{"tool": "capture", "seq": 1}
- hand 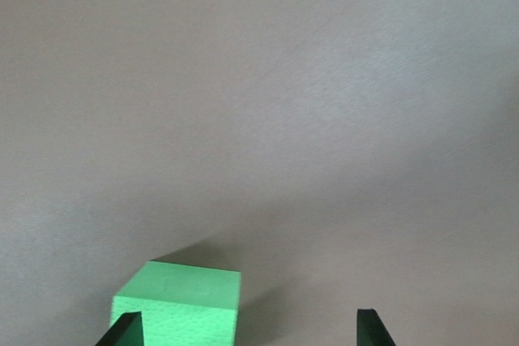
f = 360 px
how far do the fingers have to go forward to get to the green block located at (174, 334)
1.2 cm

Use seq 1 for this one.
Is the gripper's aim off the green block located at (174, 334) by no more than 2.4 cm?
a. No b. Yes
a.

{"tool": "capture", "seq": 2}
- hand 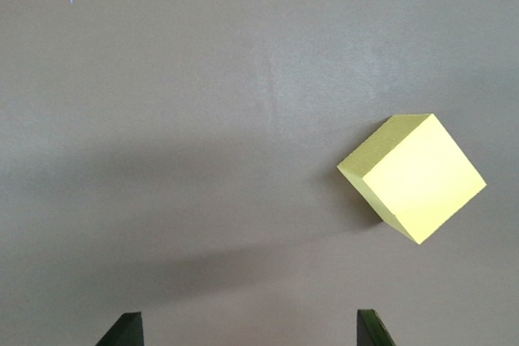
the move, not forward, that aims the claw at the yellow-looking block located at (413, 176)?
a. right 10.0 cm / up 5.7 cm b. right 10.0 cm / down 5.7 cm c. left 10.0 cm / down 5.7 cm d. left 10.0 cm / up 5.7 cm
a.

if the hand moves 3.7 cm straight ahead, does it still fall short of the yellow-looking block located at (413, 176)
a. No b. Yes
b.

